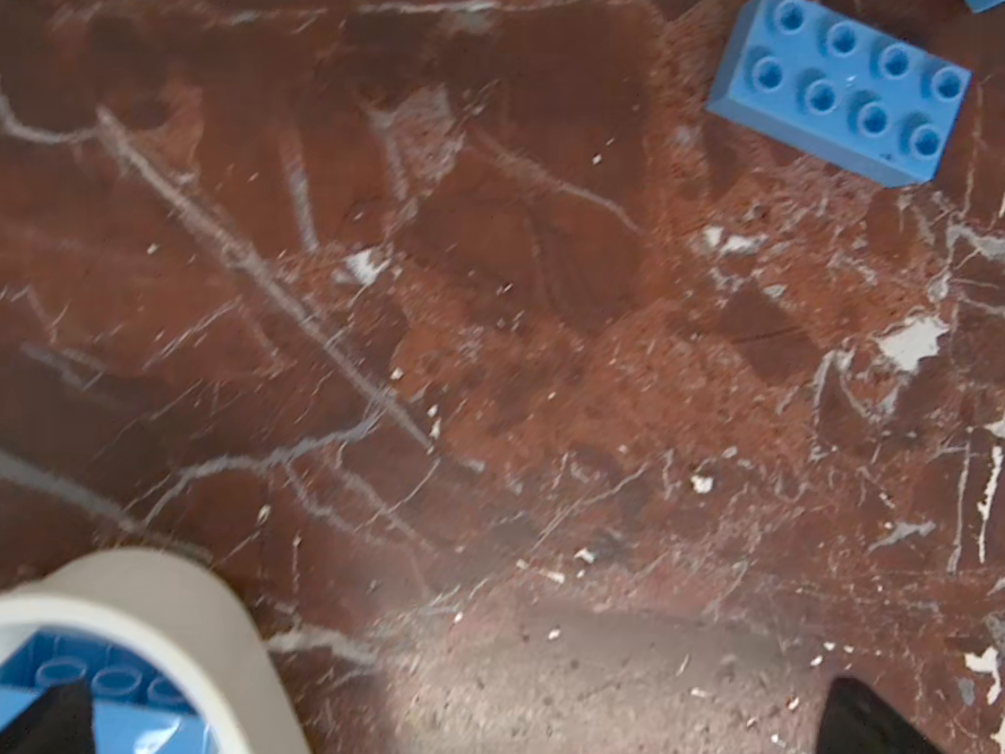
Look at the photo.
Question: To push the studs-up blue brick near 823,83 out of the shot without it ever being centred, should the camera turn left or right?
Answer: Left

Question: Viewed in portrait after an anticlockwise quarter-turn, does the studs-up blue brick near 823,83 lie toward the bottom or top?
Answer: Top

